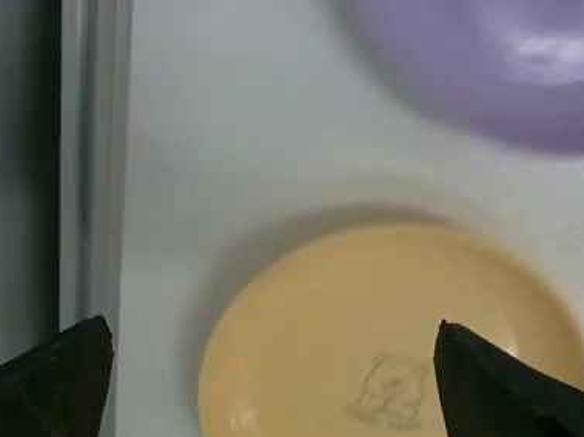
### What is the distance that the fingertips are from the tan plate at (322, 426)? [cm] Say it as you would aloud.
twenty centimetres

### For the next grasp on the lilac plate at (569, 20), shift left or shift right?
right

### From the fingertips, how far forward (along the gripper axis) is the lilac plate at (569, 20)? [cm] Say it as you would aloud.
sixteen centimetres

